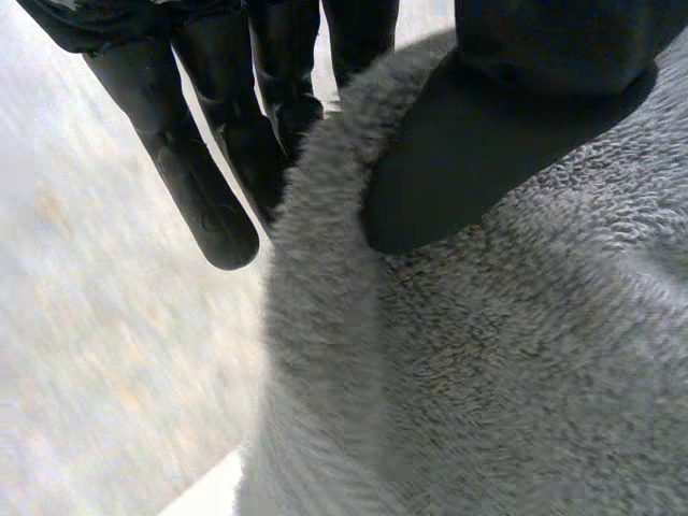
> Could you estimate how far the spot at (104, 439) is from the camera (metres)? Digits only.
0.528
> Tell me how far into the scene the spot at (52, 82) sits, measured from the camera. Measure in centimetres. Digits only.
53.5
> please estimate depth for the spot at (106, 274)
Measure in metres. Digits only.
0.543
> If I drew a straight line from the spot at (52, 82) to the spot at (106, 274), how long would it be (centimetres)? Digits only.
25.5
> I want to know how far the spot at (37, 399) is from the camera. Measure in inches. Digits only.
19.9
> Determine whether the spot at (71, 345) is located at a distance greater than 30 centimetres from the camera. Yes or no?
Yes
